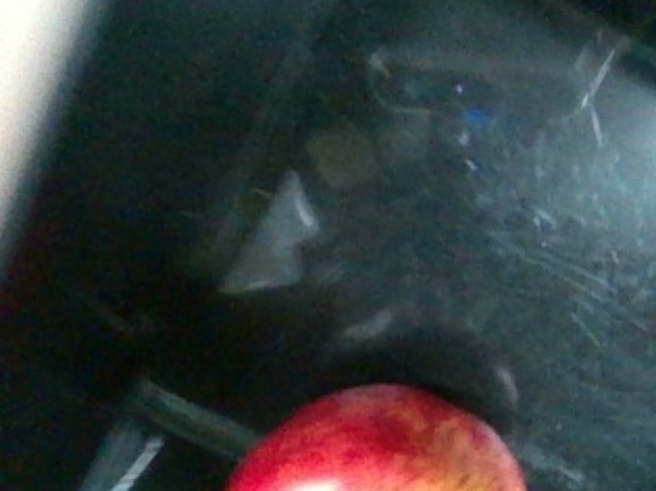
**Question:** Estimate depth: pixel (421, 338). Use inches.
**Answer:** About 8.7 in from the camera.

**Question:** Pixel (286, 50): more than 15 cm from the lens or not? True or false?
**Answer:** true

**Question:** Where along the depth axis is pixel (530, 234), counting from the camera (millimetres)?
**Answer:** Somewhere near 209 mm.

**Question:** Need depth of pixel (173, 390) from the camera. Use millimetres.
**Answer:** The depth is 238 mm.

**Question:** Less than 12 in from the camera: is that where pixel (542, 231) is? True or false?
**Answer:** true

